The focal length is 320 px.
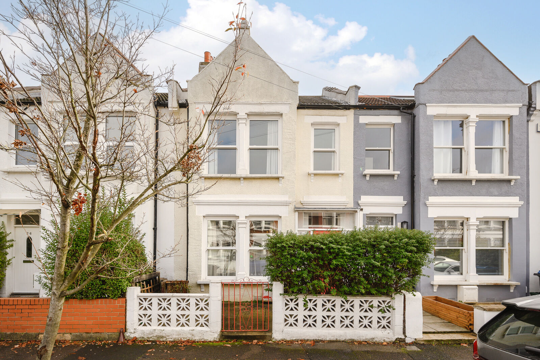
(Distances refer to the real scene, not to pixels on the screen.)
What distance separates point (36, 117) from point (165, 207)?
234 inches

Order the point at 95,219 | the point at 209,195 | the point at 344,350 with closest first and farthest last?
the point at 95,219 → the point at 344,350 → the point at 209,195

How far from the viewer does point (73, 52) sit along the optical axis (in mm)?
3695

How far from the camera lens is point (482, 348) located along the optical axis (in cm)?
363

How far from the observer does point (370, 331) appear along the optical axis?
633 centimetres

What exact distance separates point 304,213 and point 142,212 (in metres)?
4.78

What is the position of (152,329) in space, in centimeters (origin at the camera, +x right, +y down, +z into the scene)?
(-237, 300, 635)

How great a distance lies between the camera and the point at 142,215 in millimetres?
9062

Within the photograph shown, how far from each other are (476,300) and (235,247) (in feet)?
23.3

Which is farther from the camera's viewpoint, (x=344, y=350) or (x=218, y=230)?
(x=218, y=230)

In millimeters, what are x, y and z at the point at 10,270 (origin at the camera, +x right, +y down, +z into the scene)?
(-7954, 2764, 9688)

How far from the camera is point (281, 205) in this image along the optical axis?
924 centimetres

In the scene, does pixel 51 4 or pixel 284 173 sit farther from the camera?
pixel 284 173

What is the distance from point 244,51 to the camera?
30.5 feet

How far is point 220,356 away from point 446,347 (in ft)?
14.4

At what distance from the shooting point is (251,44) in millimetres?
9445

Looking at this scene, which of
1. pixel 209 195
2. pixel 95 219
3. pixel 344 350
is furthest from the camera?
pixel 209 195

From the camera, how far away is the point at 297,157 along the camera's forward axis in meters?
9.78

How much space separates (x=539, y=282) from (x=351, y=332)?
6986mm

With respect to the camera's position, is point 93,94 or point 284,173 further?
point 284,173

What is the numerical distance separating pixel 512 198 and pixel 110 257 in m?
10.8

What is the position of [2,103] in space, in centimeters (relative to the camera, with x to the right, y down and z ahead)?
(-347, -100, 410)

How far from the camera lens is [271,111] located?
9.38 metres
